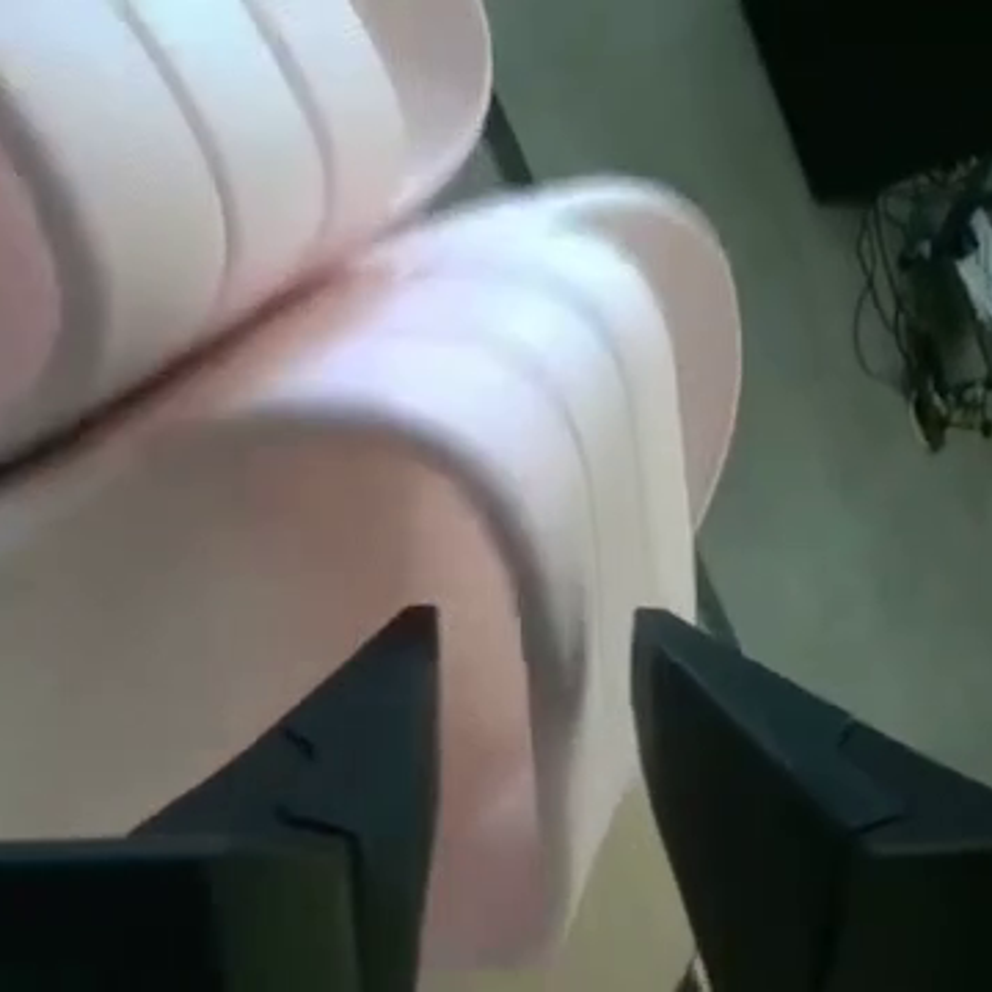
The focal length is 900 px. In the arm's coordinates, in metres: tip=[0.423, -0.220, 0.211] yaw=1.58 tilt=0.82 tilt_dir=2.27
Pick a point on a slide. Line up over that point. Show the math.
Slide: pixel (544, 648)
Spot straight below the gripper: (559, 643)
Error right in the image ≈ -0.005 m
Error up in the image ≈ 0.000 m
Image right, in the arm's axes = (cos(yaw), sin(yaw)) = (cos(1.58), sin(1.58)) = (-0.009, 1.000)
Image up, in the arm's axes = (-sin(yaw), cos(yaw)) = (-1.000, -0.009)
Move = error right × image right + error up × image up = -0.005 × (-0.009, 1.000) + 0.000 × (-1.000, -0.009) = (0.000, -0.005) m
Target = tip + move = (0.423, -0.220) + (0.000, -0.005) = (0.423, -0.225) m
Length of the move = √(0.000² + (-0.005)²) = 0.005 m
Lined up already (within 0.02 m)? 0.005 < 0.02, so yes
